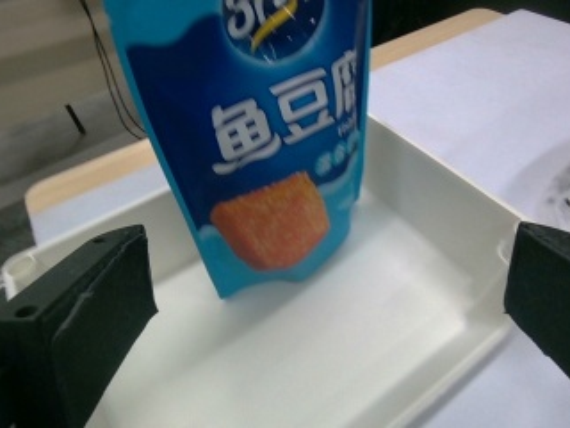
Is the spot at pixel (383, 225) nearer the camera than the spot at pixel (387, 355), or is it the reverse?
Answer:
Pretty sure it's the spot at pixel (387, 355).
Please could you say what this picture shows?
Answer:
It shows a blue food pouch in a white tray, seen between two dark gripper fingers.
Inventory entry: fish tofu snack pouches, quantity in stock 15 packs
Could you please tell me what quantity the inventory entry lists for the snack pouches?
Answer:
15 packs
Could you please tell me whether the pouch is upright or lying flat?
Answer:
The pouch is upright.
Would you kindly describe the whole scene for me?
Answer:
A blue snack pouch with white Chinese lettering and a picture of an orange-brown piece of food stands in a shallow white tray. The tray rests on a white surface with a light wood-coloured edge, and the dark fingers of a gripper are visible at the left and right sides.
